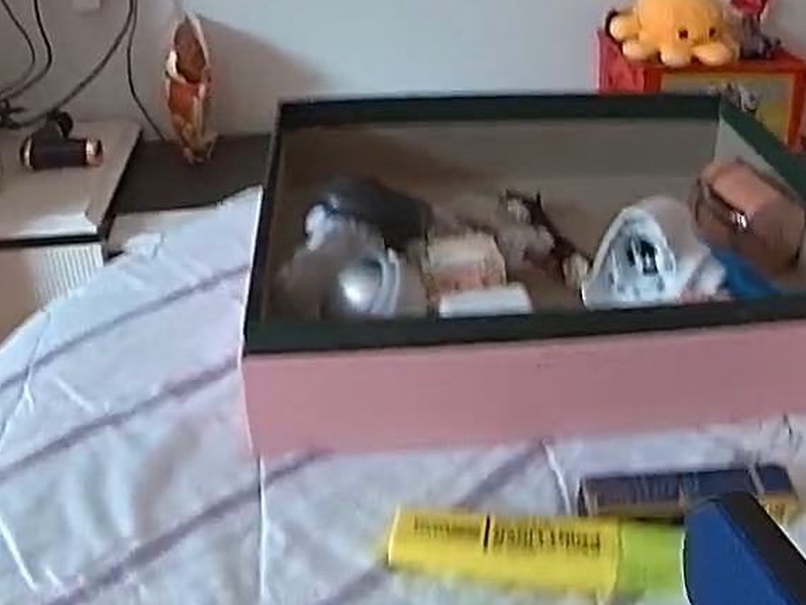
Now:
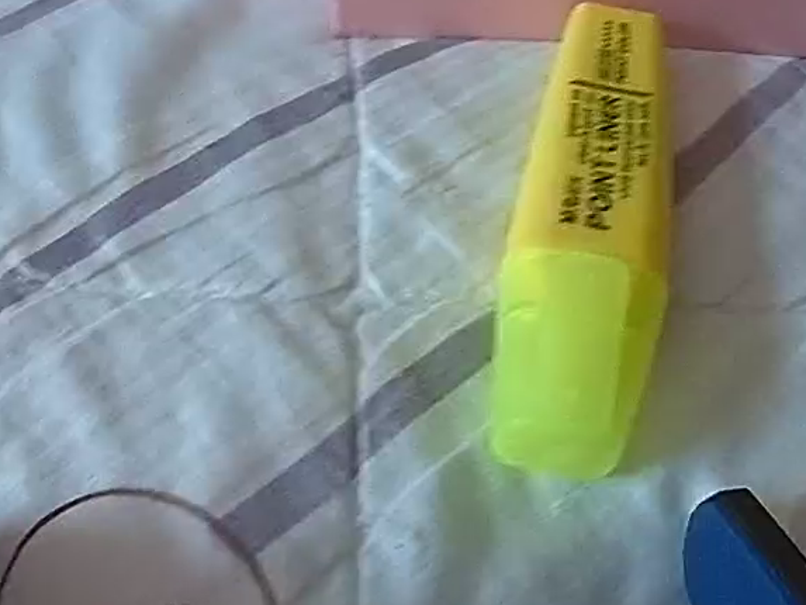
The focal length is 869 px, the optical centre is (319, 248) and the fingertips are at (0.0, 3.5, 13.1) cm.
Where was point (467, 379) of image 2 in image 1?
out of view
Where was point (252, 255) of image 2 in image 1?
[204, 581]
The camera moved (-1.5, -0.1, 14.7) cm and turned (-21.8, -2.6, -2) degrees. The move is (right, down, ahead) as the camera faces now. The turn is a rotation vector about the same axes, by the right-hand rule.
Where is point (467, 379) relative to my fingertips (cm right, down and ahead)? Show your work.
Same point in image 1: out of view, so can't triangulate
Estimated depth ≈ 12.7 cm
Right of the camera = (x - centre x) · depth / focal length = (467 - 319) · 12.7 / 869 = 2.2 cm
Down from the camera = (y - centre y) · depth / focal length = (379 - 248) · 12.7 / 869 = 1.9 cm
From the fingertips = (right, down, depth) - fingertips = (2.2, 1.9, 12.7) - (0.0, 3.5, 13.1) = (2.2, -1.6, -0.4) cm
Between the fingers? maybe
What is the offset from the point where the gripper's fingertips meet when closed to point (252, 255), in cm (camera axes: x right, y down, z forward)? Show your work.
Same point in image 1: (204, 581)
Lens distortion: too large to triangulate
Estimated depth ≈ 14.4 cm
Right of the camera = (x - centre x) · depth / focal length = (252 - 319) · 14.4 / 869 = -1.1 cm
Down from the camera = (y - centre y) · depth / focal length = (255 - 248) · 14.4 / 869 = 0.1 cm
From the fingertips = (right, down, depth) - fingertips = (-1.1, 0.1, 14.4) - (0.0, 3.5, 13.1) = (-1.1, -3.4, 1.3) cm
Between the fingers? no
